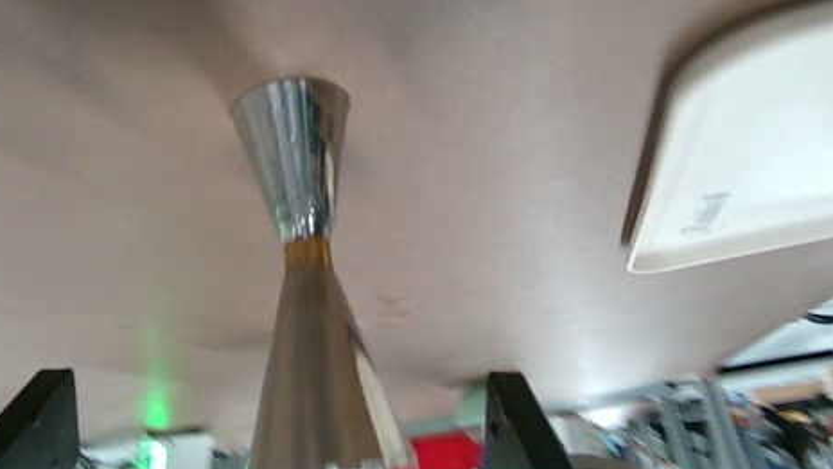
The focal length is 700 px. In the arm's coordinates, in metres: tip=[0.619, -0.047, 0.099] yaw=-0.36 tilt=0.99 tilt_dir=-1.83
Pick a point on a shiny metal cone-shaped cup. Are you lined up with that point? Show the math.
Shiny metal cone-shaped cup: pixel (325, 412)
Going straight down, the gripper lands at: (281, 412)
Offset right in the picture: about 0.010 m
Offset up in the picture: about 0.008 m
Picture right, in the arm's axes = (cos(yaw), sin(yaw)) = (cos(-0.36), sin(-0.36)) = (0.936, -0.352)
Picture up, in the arm's axes = (-sin(yaw), cos(yaw)) = (0.352, 0.936)
Move = offset right * picture right + offset up * picture up = 0.010 * (0.936, -0.352) + 0.008 * (0.352, 0.936) = (0.012, 0.004) m
Target = tip + move = (0.619, -0.047) + (0.012, 0.004) = (0.631, -0.043) m
Length of the move = sqrt(0.012^2 + 0.004^2) = 0.013 m
Lined up (within 0.02 m)? 0.013 < 0.02, so yes
